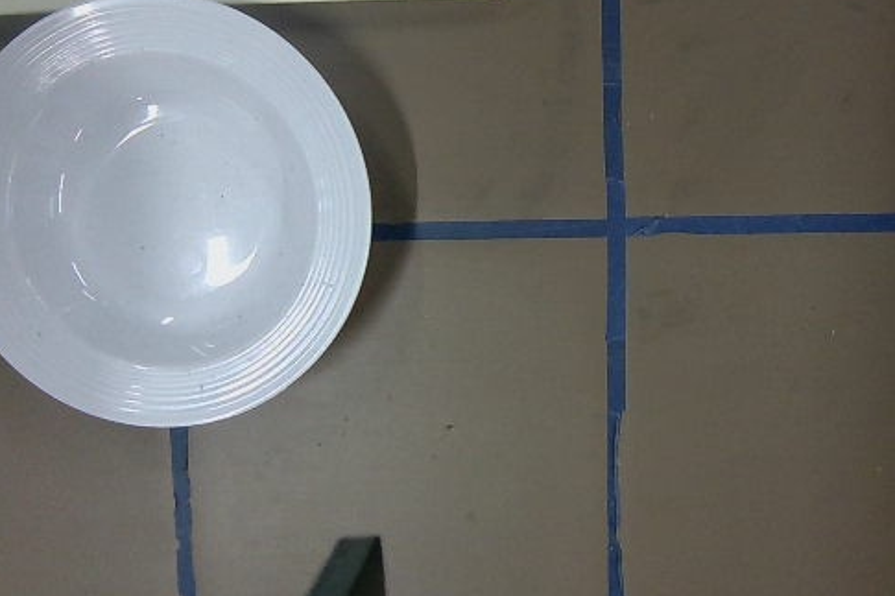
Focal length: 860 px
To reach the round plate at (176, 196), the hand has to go left.
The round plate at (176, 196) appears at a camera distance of 46.5 cm.
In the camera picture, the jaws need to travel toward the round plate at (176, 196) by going up.
